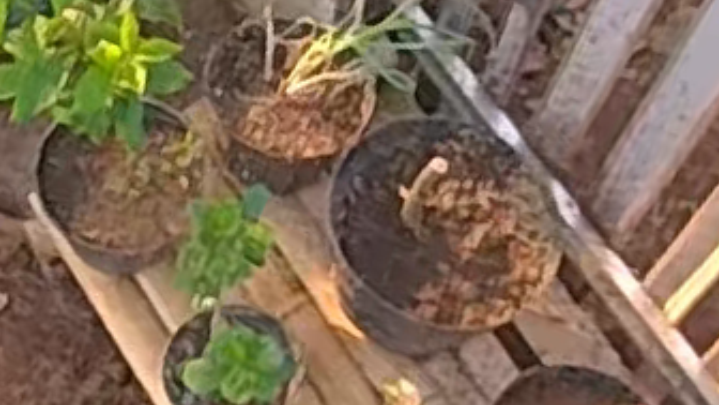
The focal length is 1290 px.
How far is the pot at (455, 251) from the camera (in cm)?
130.4
